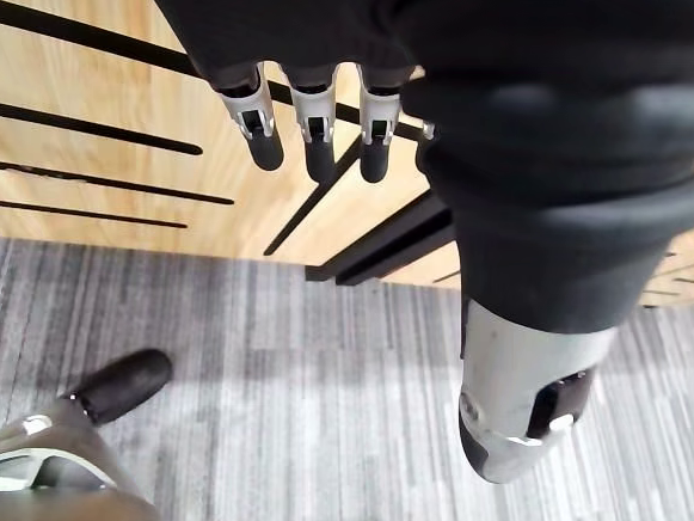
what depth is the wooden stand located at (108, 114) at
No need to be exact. About 30 cm.
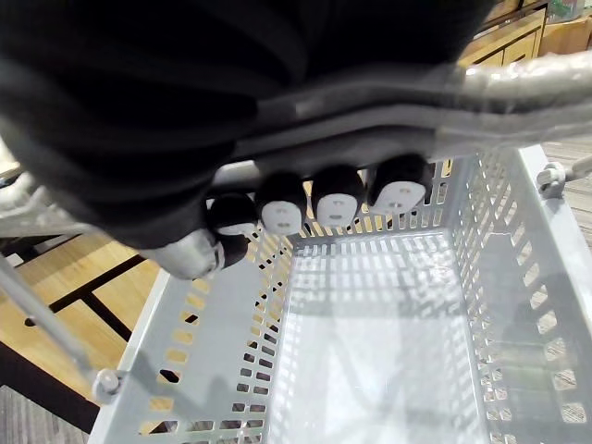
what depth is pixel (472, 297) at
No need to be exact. About 28 cm.
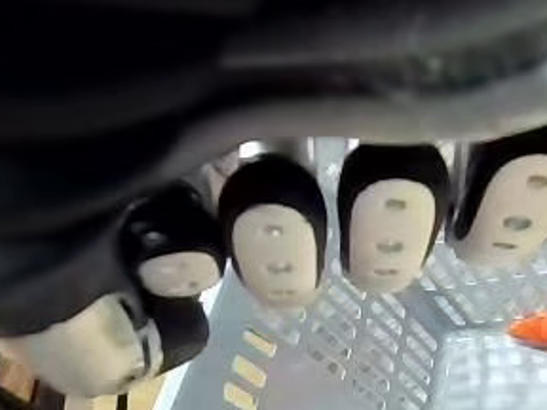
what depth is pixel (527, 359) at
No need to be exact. About 31 cm.
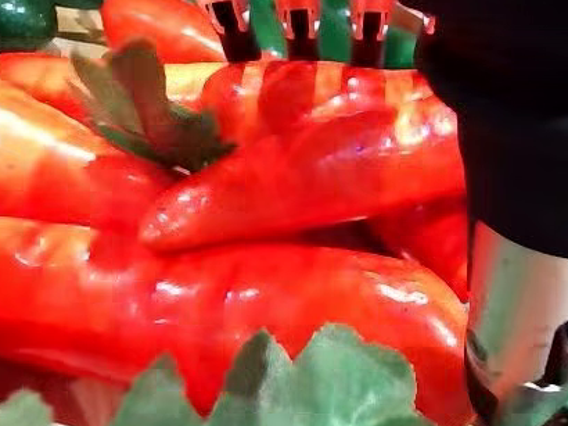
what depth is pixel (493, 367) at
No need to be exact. About 9 cm.
